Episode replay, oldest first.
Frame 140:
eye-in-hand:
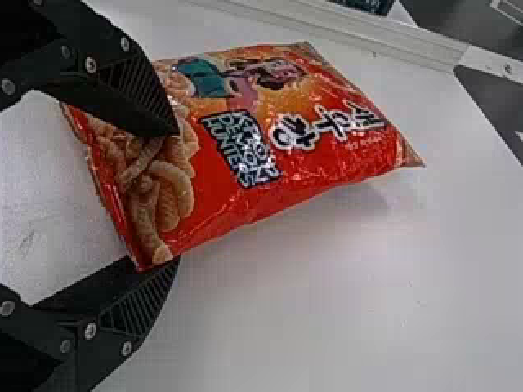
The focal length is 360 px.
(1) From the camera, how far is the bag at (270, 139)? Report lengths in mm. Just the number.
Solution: 206
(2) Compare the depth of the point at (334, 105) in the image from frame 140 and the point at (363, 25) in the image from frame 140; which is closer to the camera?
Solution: point at (334, 105) in the image from frame 140
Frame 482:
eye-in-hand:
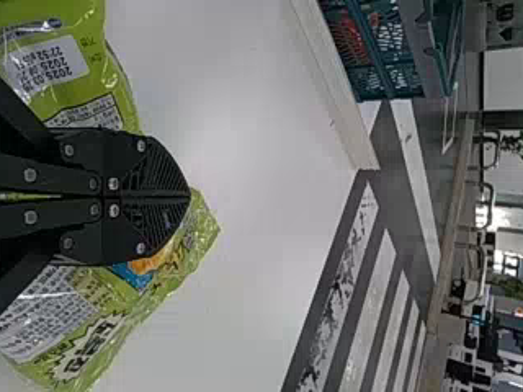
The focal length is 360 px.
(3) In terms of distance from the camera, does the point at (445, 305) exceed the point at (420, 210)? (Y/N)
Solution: Y
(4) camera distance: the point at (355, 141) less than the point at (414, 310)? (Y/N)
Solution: Y
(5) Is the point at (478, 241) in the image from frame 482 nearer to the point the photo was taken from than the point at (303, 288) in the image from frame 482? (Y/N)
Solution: N
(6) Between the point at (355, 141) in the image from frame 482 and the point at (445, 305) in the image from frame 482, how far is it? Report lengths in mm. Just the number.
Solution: 6438
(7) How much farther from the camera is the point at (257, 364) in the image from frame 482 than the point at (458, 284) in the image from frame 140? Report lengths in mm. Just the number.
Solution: 210
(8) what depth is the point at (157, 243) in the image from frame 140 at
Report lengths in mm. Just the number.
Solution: 164
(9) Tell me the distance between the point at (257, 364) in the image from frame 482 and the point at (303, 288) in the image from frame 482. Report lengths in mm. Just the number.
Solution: 127
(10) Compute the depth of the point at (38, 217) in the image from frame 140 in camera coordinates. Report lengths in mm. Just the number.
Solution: 198
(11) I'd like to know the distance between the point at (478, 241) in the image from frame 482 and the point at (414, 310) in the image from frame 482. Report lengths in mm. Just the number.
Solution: 3839
